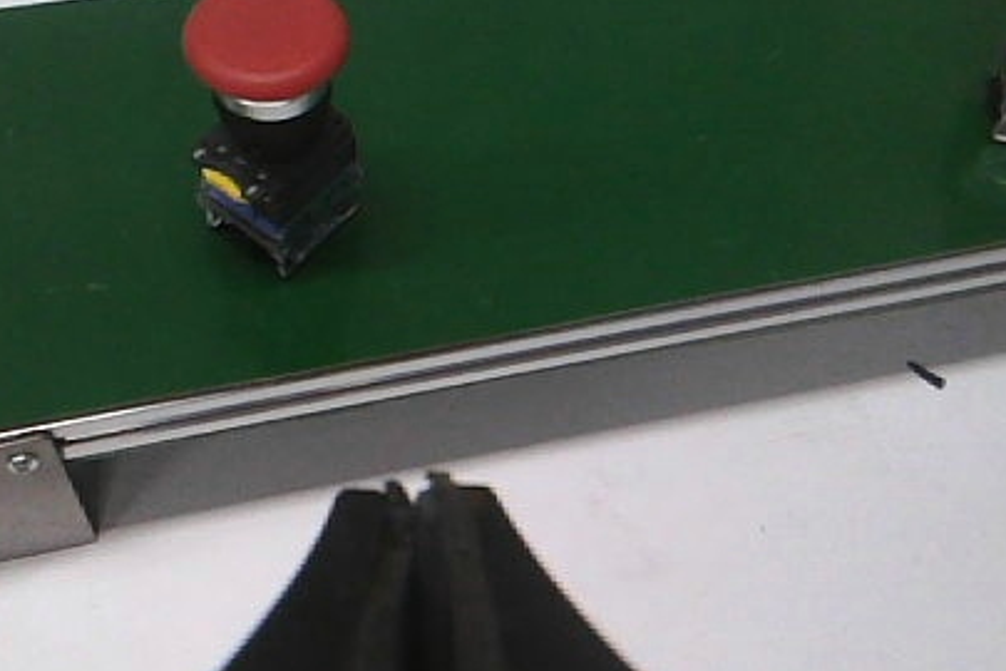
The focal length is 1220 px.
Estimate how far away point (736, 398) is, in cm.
39.3
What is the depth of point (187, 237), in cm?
33.6
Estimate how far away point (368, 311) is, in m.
0.324
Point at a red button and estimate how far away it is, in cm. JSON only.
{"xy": [269, 33], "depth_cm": 27.9}
